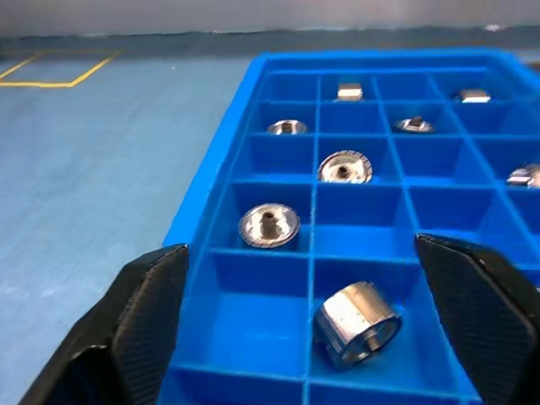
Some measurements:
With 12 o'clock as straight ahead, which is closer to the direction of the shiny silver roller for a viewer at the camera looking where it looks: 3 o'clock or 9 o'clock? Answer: 3 o'clock
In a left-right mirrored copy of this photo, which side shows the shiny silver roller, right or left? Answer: left
